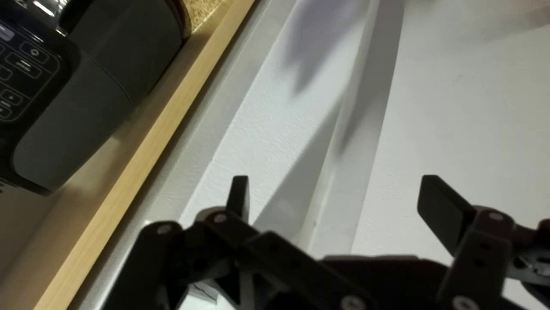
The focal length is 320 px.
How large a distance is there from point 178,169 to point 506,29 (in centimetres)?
63.2

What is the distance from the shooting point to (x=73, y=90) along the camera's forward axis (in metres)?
0.349

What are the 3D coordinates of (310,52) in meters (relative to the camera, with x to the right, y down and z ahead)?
(0.026, -0.079, 0.241)

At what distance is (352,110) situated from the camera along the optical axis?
0.573ft

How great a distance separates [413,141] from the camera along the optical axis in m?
0.321

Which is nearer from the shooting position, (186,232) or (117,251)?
(186,232)

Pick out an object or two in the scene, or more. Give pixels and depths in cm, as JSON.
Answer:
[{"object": "narrow grey strip", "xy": [185, 177], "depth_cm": 20.7}, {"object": "white fridge", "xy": [468, 120], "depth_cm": 41.3}, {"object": "bulky black appliance", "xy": [98, 103], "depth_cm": 37.8}]

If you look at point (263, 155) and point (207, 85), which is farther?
point (207, 85)

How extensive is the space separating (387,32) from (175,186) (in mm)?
177

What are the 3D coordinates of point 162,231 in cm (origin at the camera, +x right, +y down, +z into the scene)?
(-3.8, 2.5, 10.4)

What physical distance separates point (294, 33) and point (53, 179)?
332mm

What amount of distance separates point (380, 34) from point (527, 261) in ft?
0.499

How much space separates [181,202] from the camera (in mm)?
187

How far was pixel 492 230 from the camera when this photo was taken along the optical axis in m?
0.108

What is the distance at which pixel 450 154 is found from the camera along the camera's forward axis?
367mm

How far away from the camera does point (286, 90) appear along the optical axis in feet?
0.737

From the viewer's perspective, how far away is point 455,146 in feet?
1.238

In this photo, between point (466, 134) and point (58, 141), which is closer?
point (58, 141)
